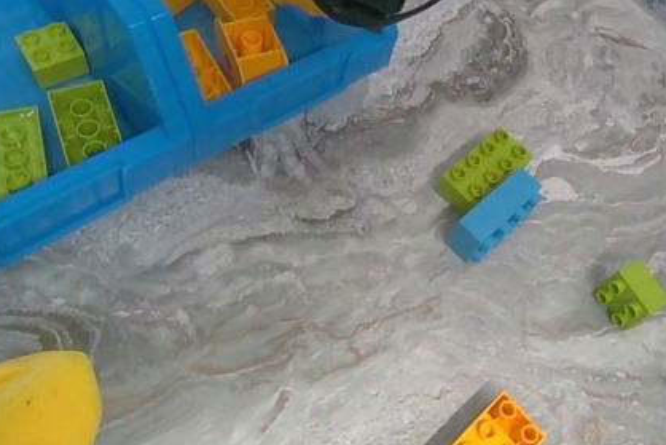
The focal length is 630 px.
**If the big green brick at column 501, row 155 slid sideways at a constant speed, which way, left or right, would get it out of the photo sooner?**
right

**To centre the big green brick at column 501, row 155 in the frame, would a left or right pan of the camera help?**
right

**Sliding the blue brick at column 513, row 200 straight sideways out of the frame, which way is the shorter trip, left or right?**
right

